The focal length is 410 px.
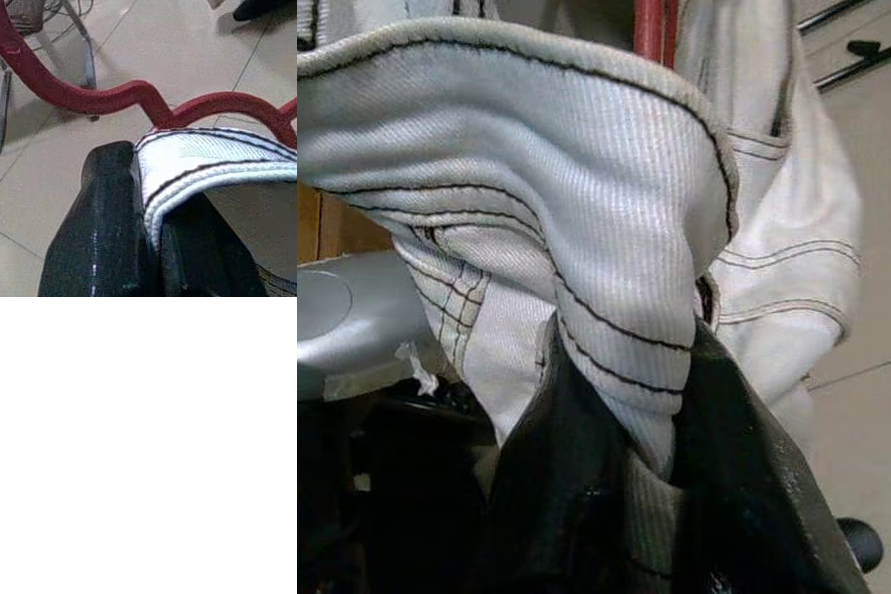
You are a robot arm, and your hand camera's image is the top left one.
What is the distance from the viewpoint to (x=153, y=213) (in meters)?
0.06

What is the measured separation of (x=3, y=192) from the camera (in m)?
1.18

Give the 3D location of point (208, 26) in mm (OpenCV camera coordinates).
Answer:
(198, -410, 1345)

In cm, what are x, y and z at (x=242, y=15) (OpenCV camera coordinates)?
(30.0, -42.6, 129.1)

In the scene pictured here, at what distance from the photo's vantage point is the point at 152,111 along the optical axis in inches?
4.47

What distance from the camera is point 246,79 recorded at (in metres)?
1.18

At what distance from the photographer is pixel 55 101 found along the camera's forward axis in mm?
104

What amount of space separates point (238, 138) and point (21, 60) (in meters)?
0.06

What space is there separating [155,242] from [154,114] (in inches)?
2.26

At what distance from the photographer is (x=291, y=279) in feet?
0.34

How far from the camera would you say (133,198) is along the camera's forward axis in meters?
0.07

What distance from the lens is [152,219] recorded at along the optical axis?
0.208 ft

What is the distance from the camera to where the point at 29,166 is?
1.21 meters

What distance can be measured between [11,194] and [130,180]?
1.18m

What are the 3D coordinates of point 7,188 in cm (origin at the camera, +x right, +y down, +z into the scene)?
(-42.7, 12.2, 118.3)
